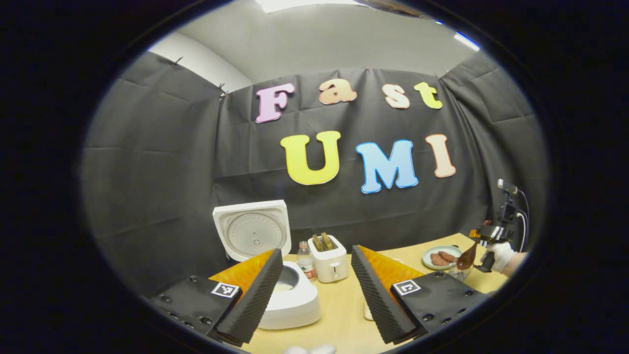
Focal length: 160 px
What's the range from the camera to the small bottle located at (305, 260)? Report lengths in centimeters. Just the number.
55.8
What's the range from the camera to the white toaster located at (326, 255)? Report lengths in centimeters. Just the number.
54.2
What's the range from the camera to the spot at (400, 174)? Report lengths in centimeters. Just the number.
83.6
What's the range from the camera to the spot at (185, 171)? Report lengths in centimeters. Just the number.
71.6
